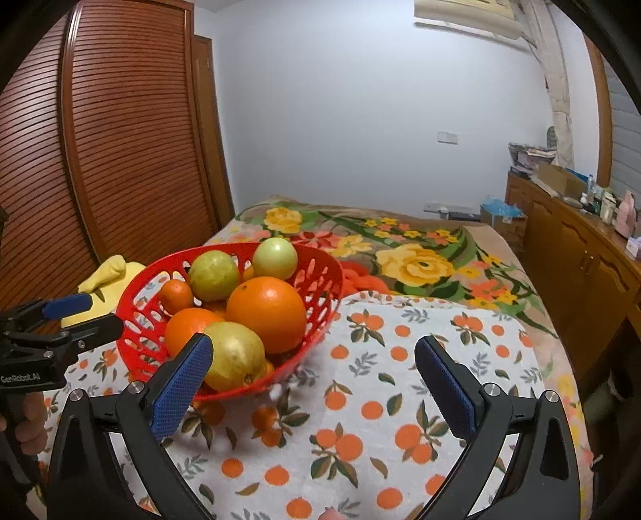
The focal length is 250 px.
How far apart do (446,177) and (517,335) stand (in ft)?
6.196

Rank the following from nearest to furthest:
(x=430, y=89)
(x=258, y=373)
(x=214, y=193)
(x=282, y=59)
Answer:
(x=258, y=373) → (x=214, y=193) → (x=430, y=89) → (x=282, y=59)

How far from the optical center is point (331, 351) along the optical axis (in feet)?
0.894

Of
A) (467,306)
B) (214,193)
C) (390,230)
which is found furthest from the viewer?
(214,193)

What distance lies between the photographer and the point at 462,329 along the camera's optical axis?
0.270 metres

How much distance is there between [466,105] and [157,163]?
6.862 feet

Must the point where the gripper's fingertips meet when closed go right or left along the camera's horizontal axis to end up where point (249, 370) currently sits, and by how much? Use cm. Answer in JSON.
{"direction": "left", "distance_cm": 4.8}

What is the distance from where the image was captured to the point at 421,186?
6.051ft

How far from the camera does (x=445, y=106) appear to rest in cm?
141.1

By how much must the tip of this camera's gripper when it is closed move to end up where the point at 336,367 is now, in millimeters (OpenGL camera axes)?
(23, -74, -123)

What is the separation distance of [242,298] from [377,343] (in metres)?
0.162

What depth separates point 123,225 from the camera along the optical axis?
735mm

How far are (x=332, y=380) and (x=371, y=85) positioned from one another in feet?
6.595

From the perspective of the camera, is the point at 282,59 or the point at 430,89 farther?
the point at 282,59

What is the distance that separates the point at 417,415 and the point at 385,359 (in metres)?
0.077

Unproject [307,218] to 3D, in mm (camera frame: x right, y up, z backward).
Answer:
(-35, 246, -1282)

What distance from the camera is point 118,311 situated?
19.8 cm

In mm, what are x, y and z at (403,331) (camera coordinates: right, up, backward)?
(111, -81, -284)

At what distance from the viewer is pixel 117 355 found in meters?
0.264

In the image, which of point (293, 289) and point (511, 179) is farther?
point (511, 179)

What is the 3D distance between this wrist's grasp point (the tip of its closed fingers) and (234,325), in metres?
0.086

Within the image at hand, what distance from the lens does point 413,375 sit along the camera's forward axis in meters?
0.230

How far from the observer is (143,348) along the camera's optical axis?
0.202m

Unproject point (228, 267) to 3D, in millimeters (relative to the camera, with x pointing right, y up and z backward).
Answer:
(-101, -2, -281)

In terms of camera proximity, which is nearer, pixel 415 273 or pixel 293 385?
pixel 293 385

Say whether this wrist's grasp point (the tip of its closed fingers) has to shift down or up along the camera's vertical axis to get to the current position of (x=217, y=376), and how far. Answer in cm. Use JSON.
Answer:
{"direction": "down", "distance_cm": 4.3}

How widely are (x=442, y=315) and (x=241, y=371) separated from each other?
26.3cm
